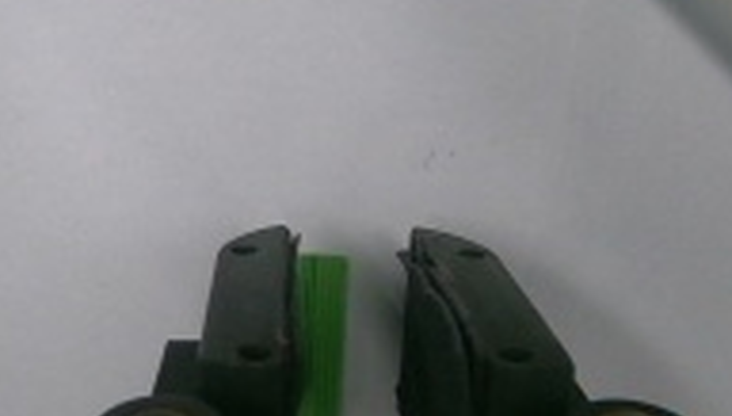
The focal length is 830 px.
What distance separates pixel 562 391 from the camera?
7.2 cm

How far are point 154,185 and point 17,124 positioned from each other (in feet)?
0.076

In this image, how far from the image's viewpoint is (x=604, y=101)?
113 millimetres

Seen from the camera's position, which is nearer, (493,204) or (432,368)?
(432,368)

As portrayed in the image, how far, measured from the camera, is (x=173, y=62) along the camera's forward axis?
0.386 feet

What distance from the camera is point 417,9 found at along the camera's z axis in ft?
0.380

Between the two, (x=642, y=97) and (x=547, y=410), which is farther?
(x=642, y=97)

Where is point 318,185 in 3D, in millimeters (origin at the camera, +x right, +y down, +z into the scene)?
(-7, -3, 114)

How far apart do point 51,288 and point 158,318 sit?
0.017 metres

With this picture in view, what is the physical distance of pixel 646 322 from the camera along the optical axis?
0.109 metres

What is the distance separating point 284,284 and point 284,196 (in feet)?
0.095

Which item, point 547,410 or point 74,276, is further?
point 74,276

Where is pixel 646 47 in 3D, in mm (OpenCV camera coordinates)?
(36, -20, 113)

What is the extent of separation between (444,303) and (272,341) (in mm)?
17

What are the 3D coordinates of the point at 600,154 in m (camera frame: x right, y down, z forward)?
(0.030, -0.007, 0.112)

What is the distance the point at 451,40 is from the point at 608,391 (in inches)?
1.99

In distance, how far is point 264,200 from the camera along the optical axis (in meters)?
0.115

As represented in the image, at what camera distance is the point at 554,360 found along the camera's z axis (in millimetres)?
72

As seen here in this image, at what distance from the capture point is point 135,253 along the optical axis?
0.115 m

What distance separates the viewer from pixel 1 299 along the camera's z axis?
116 millimetres

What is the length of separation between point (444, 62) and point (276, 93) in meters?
0.023
